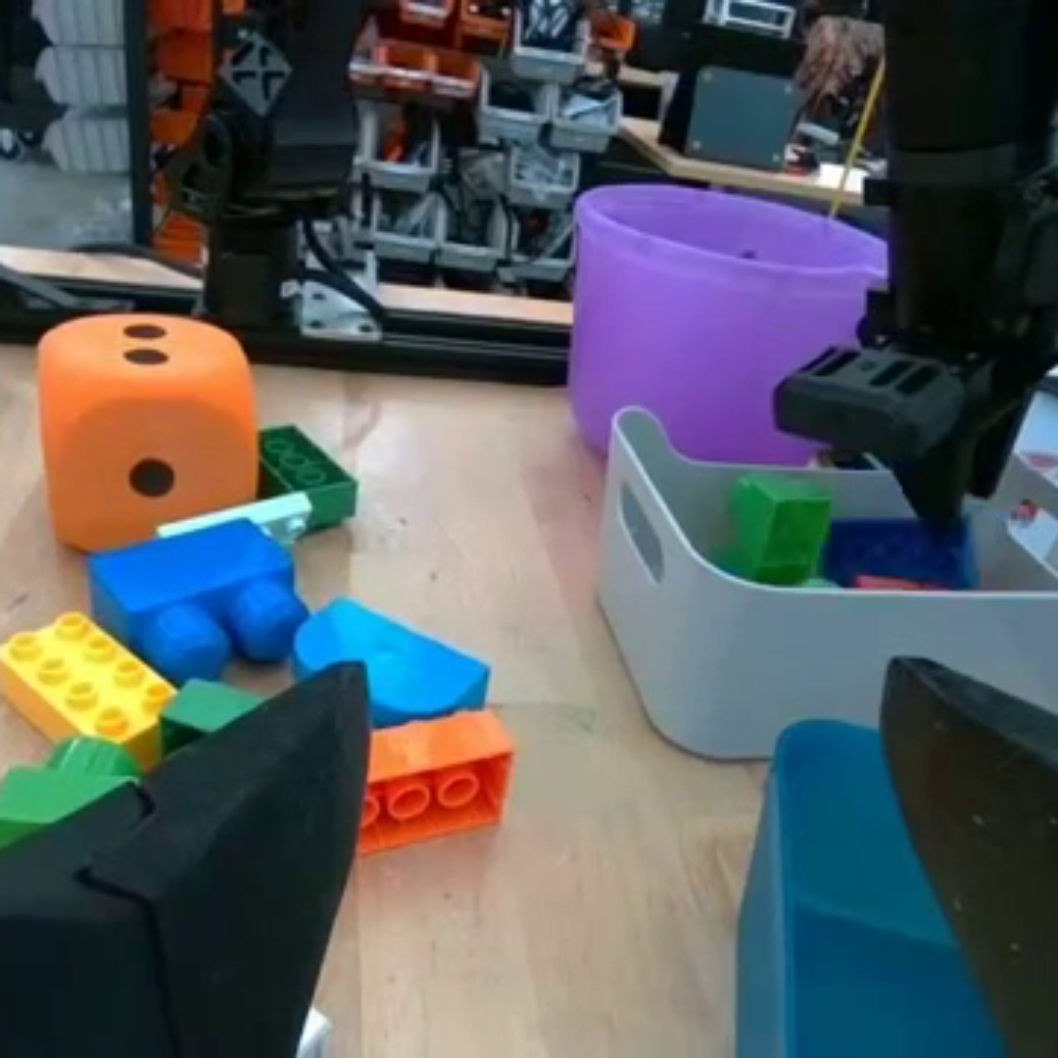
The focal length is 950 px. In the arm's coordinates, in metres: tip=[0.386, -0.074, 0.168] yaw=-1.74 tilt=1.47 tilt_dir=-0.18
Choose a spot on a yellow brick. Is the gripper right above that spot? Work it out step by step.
Yellow brick: at (77, 686)
Spot straight below the gripper: below the picture
Offset right in the picture ≈ -0.136 m
Offset up in the picture ≈ 0.158 m
Picture right, in the arm's axes = (cos(yaw), sin(yaw)) = (cos(-1.74), sin(-1.74)) = (-0.168, -0.986)
Picture up, in the arm's axes = (-sin(yaw), cos(yaw)) = (0.986, -0.168)
Move = offset right × picture right + offset up × picture up = -0.136 × (-0.168, -0.986) + 0.158 × (0.986, -0.168) = (0.179, 0.108) m
New position = tip + move = (0.386, -0.074) + (0.179, 0.108) = (0.565, 0.034) m
Distance to move = √(0.179² + 0.108²) = 0.209 m
Lined up (within 0.02 m)? 0.209 ≥ 0.02, so no
